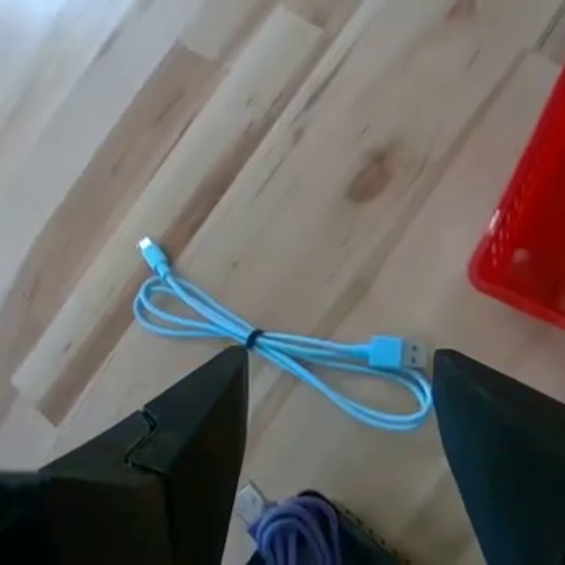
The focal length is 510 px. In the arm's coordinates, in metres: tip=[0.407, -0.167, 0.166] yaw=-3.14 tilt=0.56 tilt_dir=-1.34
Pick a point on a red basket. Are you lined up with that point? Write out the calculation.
Red basket: at (540, 269)
Where the gripper would land: (356, 381)
Gap right in the picture ≈ 0.092 m
Gap up in the picture ≈ 0.054 m
Picture right, in the arm's axes = (cos(yaw), sin(yaw)) = (cos(-3.14), sin(-3.14)) = (-1.000, -0.002)
Picture up, in the arm's axes = (-sin(yaw), cos(yaw)) = (0.002, -1.000)
Move = gap right × picture right + gap up × picture up = 0.092 × (-1.000, -0.002) + 0.054 × (0.002, -1.000) = (-0.092, -0.054) m
New position = tip + move = (0.407, -0.167) + (-0.092, -0.054) = (0.315, -0.221) m
Distance to move = √((-0.092)² + (-0.054)²) = 0.107 m
Lined up (within 0.02 m)? 0.107 ≥ 0.02, so no
